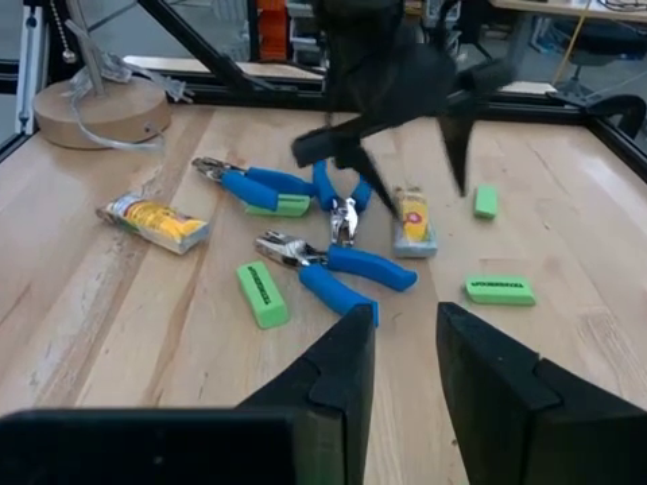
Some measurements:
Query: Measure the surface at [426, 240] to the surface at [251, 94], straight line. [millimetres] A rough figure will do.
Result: 355 millimeters.
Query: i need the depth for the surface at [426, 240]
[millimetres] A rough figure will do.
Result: 373 millimeters.
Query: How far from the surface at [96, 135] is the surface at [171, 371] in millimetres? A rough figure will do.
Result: 317 millimeters.
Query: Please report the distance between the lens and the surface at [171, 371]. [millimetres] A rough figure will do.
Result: 284 millimeters.
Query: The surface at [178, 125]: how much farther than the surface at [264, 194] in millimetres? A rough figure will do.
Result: 154 millimeters.
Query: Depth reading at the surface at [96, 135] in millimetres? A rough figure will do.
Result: 487 millimeters.
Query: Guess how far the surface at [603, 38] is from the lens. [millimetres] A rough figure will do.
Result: 2470 millimeters.
